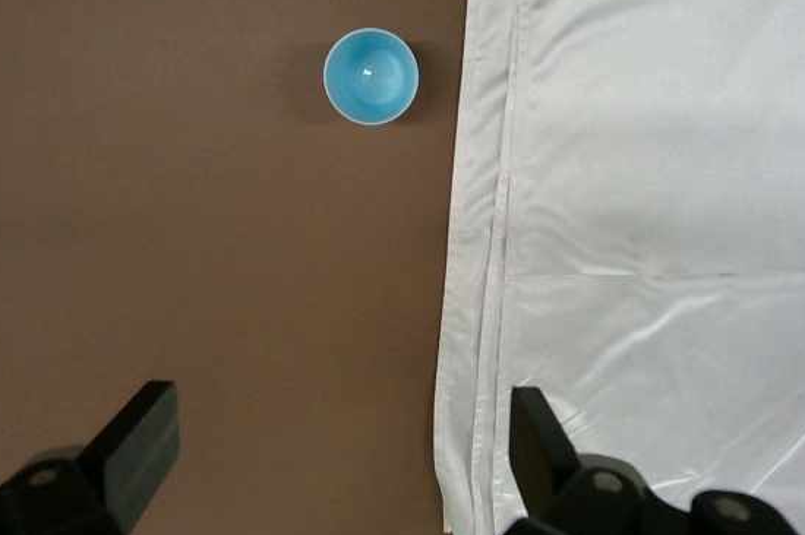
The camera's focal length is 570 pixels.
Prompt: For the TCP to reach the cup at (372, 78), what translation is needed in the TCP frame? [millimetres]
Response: right by 2, up by 141, forward by 378

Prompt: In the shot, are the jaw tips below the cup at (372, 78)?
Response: yes

